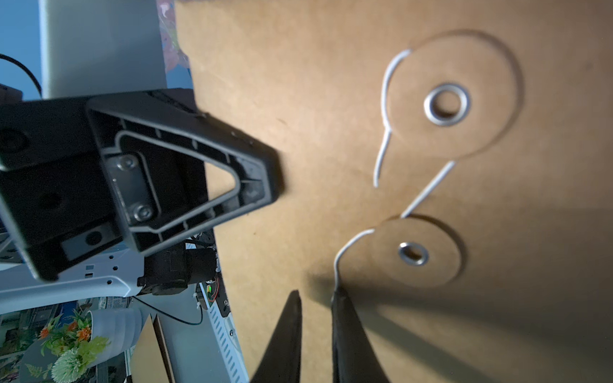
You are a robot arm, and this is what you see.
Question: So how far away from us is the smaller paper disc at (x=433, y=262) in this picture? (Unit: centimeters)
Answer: Around 6.8 cm.

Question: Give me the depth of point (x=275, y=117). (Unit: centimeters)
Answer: Around 7.5 cm.

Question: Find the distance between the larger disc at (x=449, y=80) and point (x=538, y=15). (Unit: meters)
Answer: Around 0.016 m.

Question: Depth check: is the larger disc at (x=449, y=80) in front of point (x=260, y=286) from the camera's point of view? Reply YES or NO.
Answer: YES.

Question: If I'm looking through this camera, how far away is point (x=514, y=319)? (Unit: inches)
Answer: Around 2.6 in.

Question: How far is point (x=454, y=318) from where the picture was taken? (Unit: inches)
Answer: Around 2.9 in.

